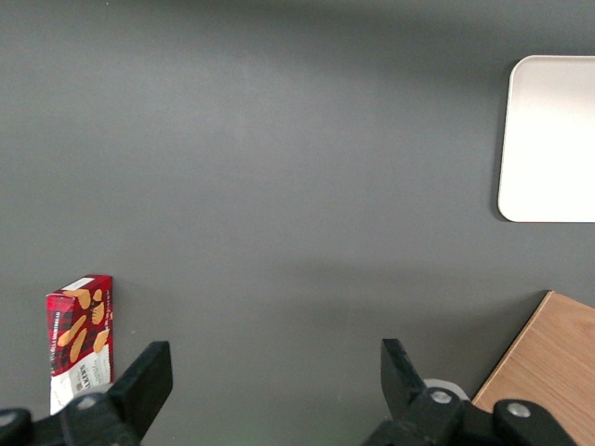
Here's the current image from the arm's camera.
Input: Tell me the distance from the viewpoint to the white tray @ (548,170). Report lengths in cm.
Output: The camera is 60.1 cm from the white tray @ (548,170).
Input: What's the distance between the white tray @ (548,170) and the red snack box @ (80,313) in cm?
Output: My estimate is 78.9 cm.
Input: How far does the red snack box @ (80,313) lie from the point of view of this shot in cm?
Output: 55.1 cm.
